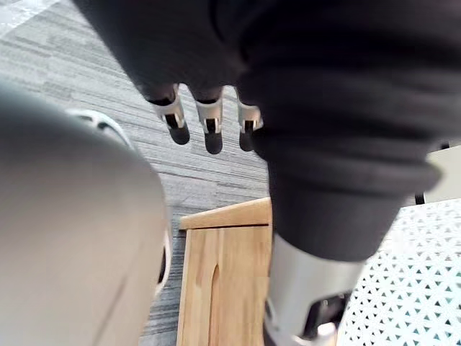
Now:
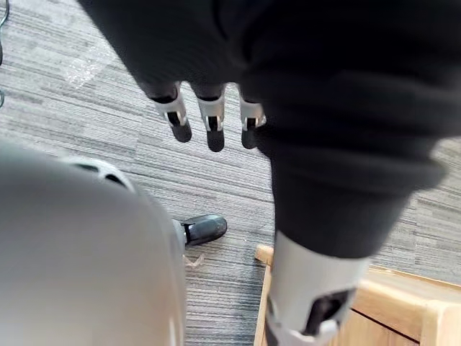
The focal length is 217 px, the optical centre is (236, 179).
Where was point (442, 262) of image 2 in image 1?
hidden
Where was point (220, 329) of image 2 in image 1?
hidden
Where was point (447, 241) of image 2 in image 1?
hidden
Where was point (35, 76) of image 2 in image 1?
out of view
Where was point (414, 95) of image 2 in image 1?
on the gripper
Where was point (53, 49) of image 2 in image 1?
out of view
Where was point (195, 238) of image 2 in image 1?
hidden
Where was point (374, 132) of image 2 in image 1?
on the gripper
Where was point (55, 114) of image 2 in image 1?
out of view
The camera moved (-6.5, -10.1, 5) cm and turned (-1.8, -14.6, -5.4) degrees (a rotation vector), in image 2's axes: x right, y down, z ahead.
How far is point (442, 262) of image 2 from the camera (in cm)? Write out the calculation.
In image 1: hidden, so can't triangulate
Depth by eye ≈ 79.3 cm
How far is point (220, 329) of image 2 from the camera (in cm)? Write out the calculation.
In image 1: hidden, so can't triangulate
Depth by eye ≈ 55.8 cm
